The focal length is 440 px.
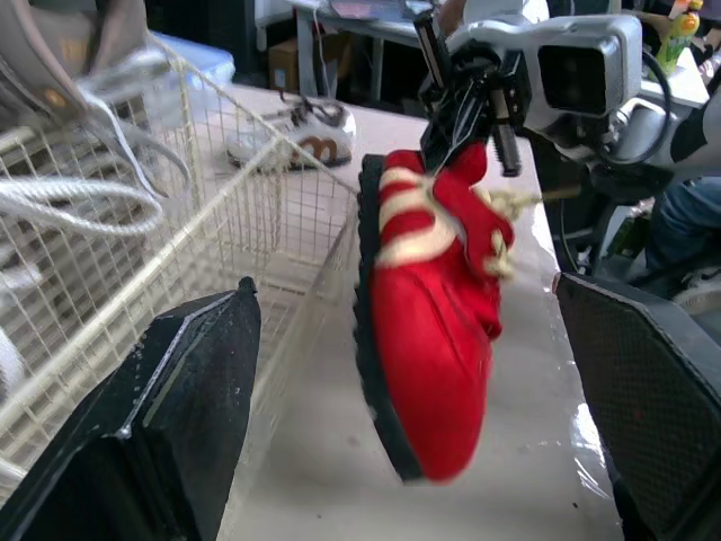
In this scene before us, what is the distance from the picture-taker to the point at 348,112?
0.57m

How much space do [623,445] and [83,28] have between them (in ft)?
0.93

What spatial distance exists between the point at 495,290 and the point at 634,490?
0.413 ft

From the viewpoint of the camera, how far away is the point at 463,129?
9.11 inches

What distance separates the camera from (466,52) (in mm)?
256

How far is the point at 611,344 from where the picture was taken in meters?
0.08

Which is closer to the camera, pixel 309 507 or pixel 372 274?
pixel 372 274

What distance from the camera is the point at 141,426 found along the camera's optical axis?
55mm

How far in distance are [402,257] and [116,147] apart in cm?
16.2

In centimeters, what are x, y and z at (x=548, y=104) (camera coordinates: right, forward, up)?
(11.0, 26.6, 9.6)

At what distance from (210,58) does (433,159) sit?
53.5 cm

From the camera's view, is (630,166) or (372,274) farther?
(630,166)

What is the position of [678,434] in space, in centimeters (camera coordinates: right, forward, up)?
(4.5, 6.3, -2.5)

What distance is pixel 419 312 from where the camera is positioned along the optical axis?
16.2cm

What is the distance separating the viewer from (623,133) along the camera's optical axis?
347 mm

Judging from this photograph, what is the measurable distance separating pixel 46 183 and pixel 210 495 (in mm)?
170

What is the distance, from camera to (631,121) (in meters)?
0.35

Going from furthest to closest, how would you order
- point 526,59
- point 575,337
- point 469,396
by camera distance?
point 526,59, point 469,396, point 575,337

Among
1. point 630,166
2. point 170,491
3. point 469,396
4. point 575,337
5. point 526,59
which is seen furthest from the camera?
point 630,166

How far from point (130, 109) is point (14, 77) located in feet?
0.20

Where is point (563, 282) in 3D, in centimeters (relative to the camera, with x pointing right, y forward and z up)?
(4.5, 9.9, -0.4)

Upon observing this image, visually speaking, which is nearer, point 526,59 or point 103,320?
point 103,320

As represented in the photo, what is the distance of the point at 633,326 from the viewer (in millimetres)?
74
